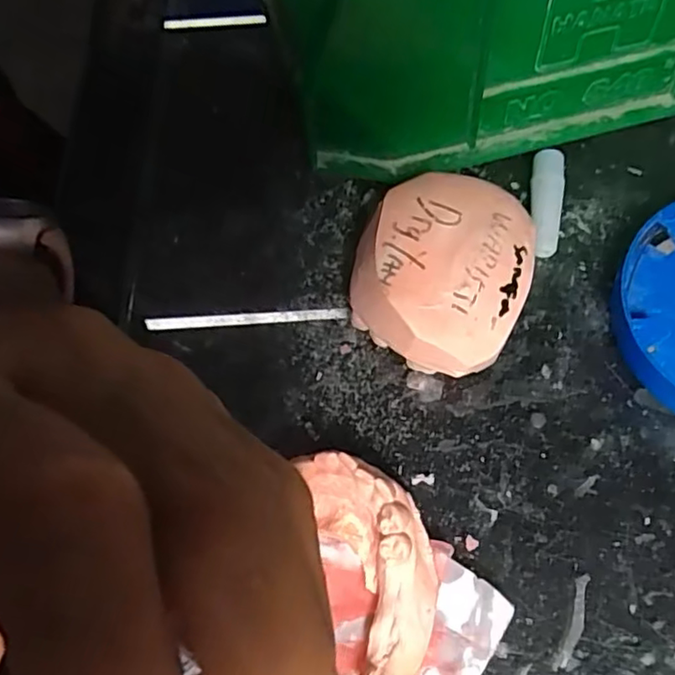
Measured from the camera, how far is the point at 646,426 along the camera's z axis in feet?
0.57

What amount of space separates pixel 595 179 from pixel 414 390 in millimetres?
101

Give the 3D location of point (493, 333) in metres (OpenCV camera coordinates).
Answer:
(0.045, 0.000, 0.170)

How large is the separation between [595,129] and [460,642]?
176mm

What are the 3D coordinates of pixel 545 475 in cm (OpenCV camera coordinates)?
(6.2, 4.1, 17.2)

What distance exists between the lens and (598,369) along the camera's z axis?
0.18 metres

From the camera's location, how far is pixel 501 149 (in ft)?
0.71

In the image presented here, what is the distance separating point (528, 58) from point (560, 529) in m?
0.14

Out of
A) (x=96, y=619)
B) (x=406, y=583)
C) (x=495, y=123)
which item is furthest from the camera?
(x=495, y=123)

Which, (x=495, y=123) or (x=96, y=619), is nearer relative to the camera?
(x=96, y=619)

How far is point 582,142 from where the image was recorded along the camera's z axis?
0.22m

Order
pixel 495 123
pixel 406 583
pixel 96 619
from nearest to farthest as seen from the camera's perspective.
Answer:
pixel 96 619
pixel 406 583
pixel 495 123

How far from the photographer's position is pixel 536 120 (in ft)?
0.70

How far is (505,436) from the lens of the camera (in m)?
0.18

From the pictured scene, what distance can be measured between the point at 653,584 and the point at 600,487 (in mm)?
29

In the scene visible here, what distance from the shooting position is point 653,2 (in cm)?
18.2

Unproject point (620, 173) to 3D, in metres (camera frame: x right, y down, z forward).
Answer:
(0.101, -0.057, 0.214)

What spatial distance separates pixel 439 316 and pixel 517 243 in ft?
0.11

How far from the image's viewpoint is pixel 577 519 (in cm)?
16.5

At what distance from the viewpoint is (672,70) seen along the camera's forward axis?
0.21 m

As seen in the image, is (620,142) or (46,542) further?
(620,142)

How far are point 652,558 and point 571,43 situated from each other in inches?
6.03
